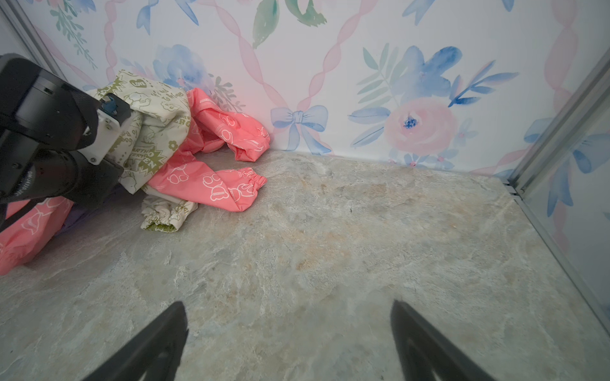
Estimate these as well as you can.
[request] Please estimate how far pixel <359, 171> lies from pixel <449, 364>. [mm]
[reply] 449 mm.
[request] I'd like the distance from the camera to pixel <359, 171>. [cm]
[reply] 49.8 cm.
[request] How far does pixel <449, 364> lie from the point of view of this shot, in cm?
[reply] 6.4 cm.
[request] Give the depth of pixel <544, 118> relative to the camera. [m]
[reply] 0.445 m.
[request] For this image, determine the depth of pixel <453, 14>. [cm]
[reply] 37.5 cm.
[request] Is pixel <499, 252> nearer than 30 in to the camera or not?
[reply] Yes.
